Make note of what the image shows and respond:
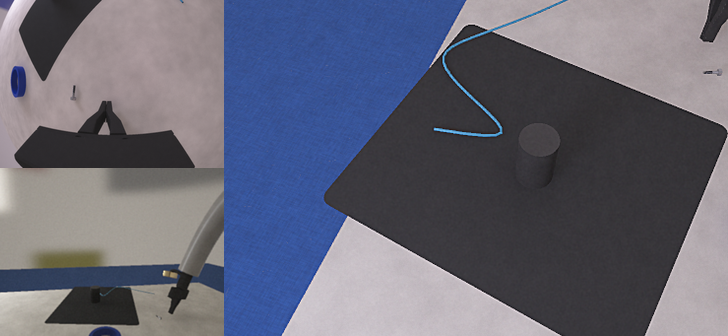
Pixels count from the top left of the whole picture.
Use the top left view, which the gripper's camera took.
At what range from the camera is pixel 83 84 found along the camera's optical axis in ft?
0.506

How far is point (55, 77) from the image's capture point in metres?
0.174

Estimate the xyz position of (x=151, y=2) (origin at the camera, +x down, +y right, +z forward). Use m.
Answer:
(-0.132, 0.064, 0.117)

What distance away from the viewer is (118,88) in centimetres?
13.8

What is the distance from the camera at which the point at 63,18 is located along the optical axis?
167 millimetres

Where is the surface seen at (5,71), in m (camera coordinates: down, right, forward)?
(-0.059, -0.514, 0.297)

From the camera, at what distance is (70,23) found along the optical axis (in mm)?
161

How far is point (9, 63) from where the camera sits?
0.276 metres

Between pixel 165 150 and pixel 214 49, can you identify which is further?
pixel 214 49

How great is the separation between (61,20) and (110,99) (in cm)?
19.2

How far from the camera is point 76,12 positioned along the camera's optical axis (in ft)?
0.517

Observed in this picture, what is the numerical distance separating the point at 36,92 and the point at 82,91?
5.61 inches

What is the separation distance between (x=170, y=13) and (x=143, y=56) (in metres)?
0.087

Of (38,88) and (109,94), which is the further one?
(38,88)

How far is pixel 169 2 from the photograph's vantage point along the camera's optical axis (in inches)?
4.24

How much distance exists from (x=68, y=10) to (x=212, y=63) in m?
0.280

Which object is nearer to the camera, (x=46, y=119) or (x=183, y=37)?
(x=183, y=37)
